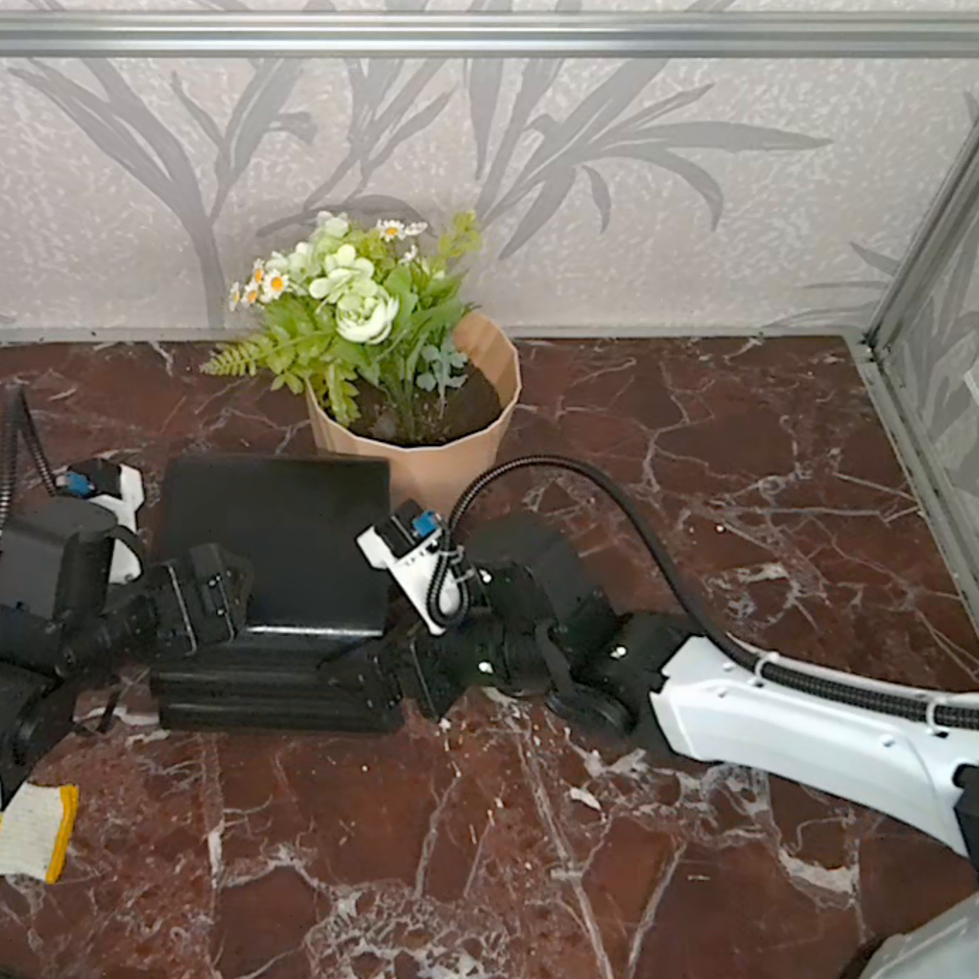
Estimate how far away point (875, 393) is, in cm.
120.6
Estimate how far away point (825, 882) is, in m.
0.84
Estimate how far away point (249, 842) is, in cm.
86.5
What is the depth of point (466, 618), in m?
0.74
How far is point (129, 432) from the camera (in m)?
1.14
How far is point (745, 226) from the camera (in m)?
1.17
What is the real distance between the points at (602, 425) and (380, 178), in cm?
36.4
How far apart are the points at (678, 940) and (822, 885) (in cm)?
13.2
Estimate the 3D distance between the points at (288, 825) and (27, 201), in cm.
70.0
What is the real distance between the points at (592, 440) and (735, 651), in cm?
55.0
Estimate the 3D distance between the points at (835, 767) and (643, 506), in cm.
56.2
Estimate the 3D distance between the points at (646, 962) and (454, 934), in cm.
15.0
